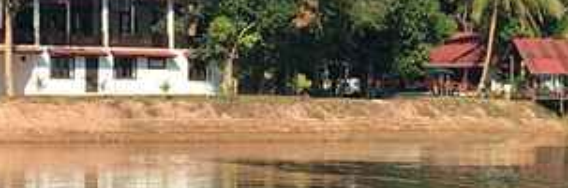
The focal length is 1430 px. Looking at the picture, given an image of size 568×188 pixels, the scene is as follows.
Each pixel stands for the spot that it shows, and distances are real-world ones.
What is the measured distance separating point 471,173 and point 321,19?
27.1 metres

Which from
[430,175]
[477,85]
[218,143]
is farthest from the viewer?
[477,85]

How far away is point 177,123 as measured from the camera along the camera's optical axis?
58.9 m

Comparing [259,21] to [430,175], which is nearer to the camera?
[430,175]

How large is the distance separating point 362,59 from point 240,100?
11322mm

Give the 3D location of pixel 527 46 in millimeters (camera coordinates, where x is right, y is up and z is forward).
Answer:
(12583, 2486, 75166)

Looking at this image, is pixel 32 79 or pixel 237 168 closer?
pixel 237 168

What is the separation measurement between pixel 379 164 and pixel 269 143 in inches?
532

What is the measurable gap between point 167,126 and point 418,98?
1551 centimetres

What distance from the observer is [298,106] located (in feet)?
206

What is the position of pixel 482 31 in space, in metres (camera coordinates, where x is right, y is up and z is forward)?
(10.96, 3.48, 80.10)

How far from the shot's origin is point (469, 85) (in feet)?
261

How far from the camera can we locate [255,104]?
61.8 meters

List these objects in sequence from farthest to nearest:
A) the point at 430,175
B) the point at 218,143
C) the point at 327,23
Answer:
the point at 327,23
the point at 218,143
the point at 430,175

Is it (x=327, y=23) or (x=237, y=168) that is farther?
(x=327, y=23)

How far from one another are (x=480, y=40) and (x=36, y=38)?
27301 millimetres

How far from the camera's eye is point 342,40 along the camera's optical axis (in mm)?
68795

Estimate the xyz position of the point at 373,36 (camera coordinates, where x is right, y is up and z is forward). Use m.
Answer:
(4.37, 2.79, 70.16)

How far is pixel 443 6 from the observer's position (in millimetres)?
80613

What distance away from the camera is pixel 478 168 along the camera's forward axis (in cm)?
4347

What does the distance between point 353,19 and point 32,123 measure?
675 inches

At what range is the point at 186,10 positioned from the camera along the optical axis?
2737 inches

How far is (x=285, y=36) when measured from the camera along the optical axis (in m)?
66.8
